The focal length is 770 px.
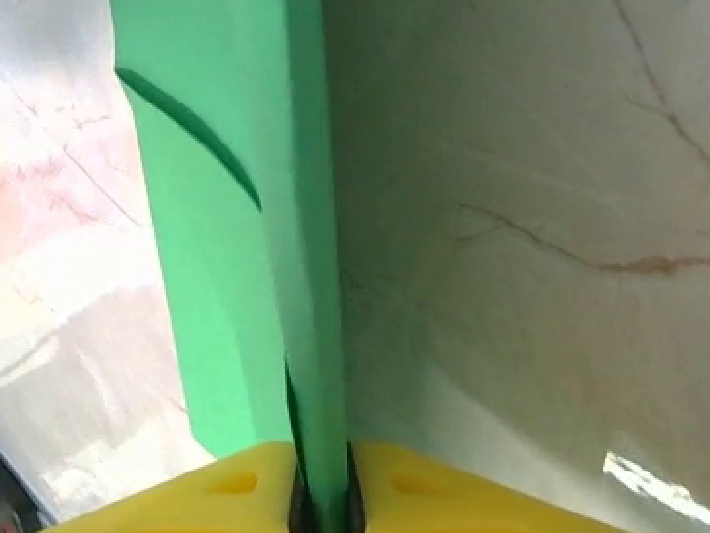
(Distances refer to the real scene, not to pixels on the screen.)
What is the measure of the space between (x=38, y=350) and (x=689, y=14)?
249mm

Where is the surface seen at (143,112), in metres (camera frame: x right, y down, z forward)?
(-0.038, -0.028, 0.134)

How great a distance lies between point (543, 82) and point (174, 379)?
13.0cm

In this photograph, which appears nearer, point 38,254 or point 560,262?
point 560,262

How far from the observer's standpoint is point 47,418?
296 millimetres

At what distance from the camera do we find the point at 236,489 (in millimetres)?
80

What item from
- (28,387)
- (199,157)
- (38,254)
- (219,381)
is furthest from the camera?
(28,387)

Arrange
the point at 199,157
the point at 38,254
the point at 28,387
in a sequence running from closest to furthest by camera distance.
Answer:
the point at 199,157, the point at 38,254, the point at 28,387

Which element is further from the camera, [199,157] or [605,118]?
[199,157]

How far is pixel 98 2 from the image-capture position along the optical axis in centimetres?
13.2

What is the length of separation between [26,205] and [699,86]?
0.189 meters

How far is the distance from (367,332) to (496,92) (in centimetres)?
4.7

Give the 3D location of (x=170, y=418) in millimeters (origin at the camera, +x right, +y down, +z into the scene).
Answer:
(-46, 38, 194)

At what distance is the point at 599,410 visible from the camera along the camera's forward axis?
3.51 inches

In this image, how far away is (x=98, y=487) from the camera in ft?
0.918

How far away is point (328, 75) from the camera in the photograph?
0.317 ft

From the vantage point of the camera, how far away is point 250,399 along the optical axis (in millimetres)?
150

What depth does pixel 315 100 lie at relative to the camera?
77mm

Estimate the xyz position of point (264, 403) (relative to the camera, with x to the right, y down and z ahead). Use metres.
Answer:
(-0.017, 0.025, 0.146)

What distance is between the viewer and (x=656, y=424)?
0.084m

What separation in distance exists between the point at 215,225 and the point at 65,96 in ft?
0.185

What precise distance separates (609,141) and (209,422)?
0.123m

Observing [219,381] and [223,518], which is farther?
[219,381]
